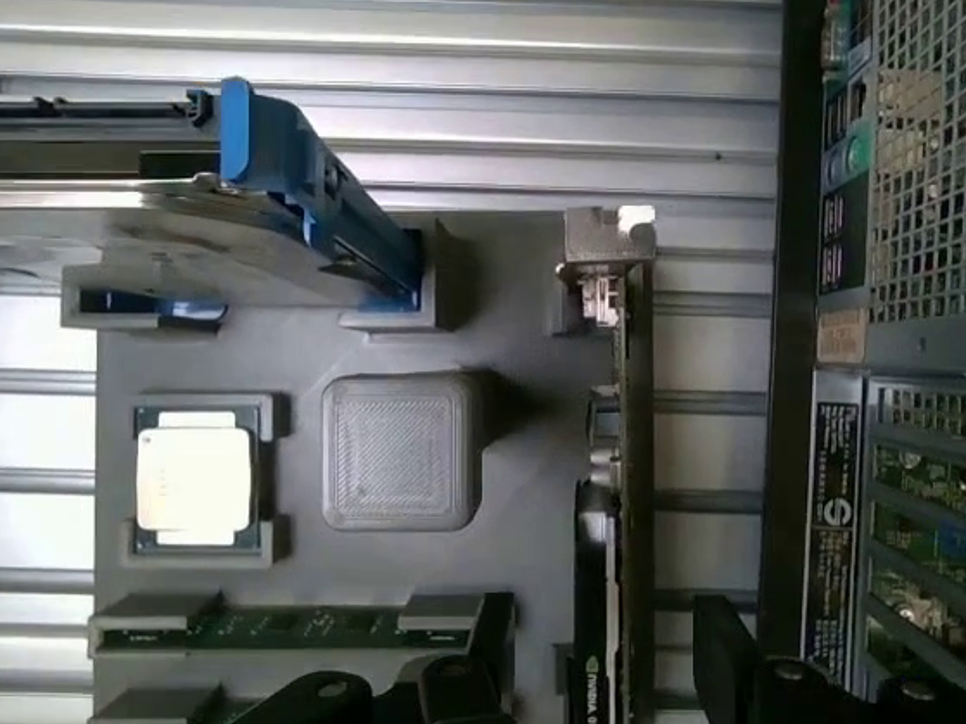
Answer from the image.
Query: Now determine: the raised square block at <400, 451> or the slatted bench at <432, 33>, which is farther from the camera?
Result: Comparing how far the raised square block at <400, 451> and the slatted bench at <432, 33> are from the camera, the farther is the slatted bench.
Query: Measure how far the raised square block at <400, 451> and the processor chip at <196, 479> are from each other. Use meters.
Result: The real-world distance between the raised square block at <400, 451> and the processor chip at <196, 479> is approximately 0.161 m.
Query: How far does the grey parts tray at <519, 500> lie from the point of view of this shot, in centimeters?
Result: The grey parts tray at <519, 500> sits 26.1 cm from the camera.
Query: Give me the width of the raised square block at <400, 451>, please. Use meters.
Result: Edge to edge, the raised square block at <400, 451> spans 0.028 m.
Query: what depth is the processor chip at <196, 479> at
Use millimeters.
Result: The processor chip at <196, 479> has a depth from the camera of 244 mm.
